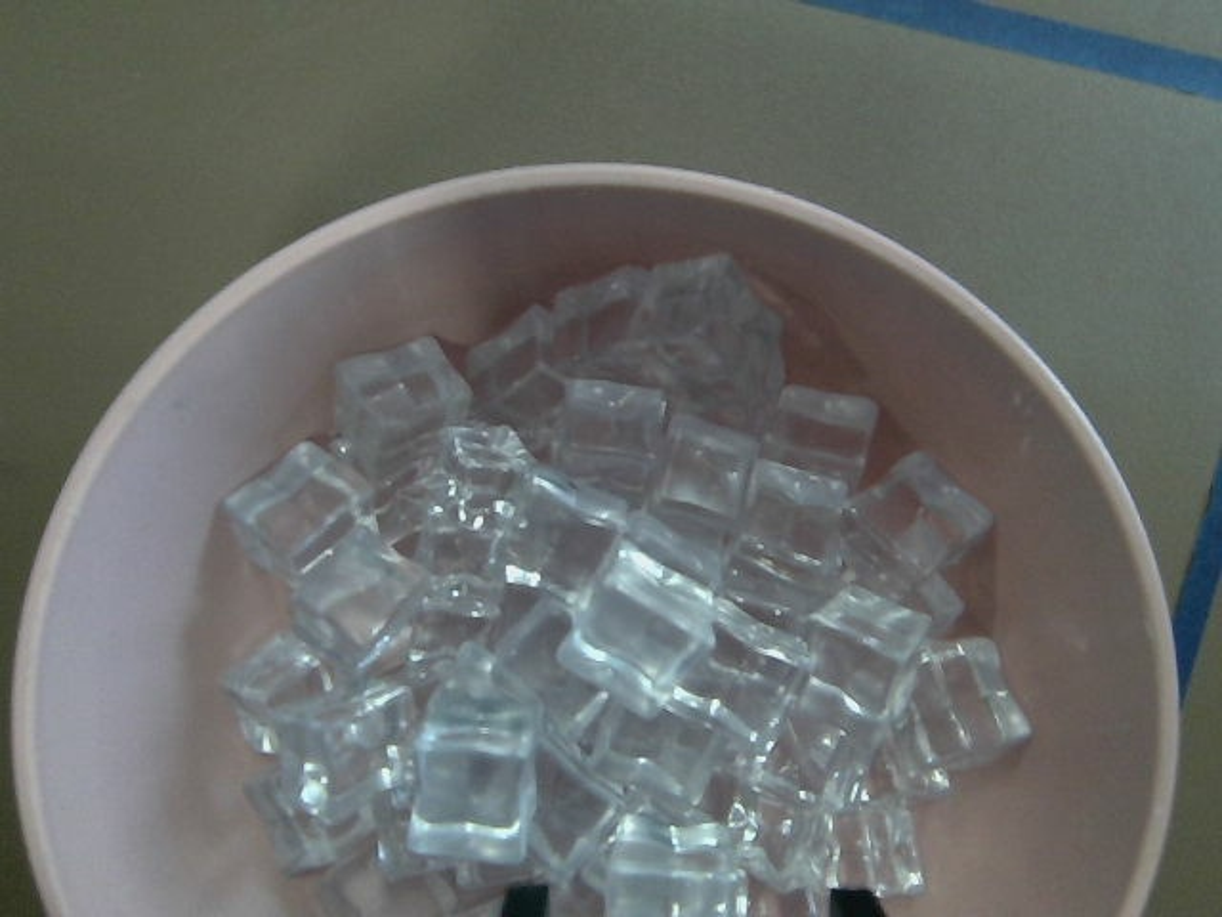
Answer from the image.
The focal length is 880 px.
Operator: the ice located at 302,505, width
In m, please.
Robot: 0.029 m
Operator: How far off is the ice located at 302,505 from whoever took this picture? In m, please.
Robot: 0.195 m
